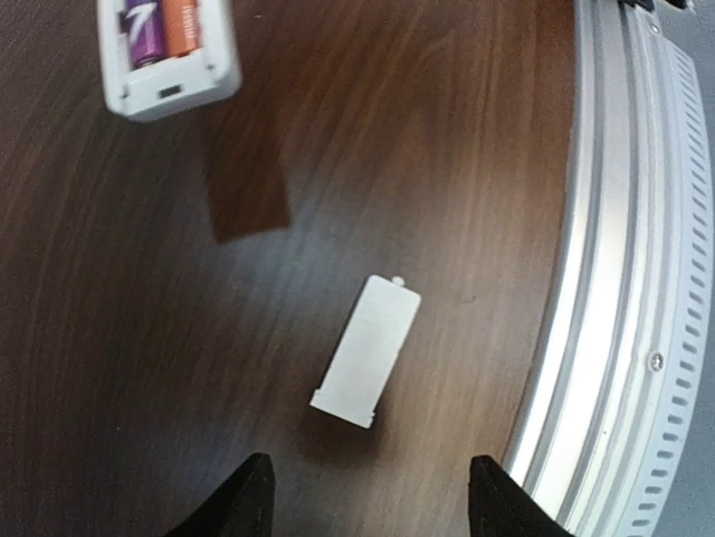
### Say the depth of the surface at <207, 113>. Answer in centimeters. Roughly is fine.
17

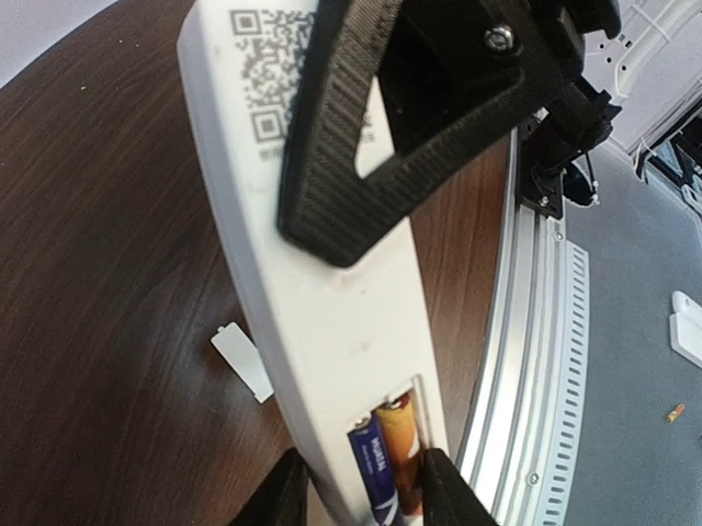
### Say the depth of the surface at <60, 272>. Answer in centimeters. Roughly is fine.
25

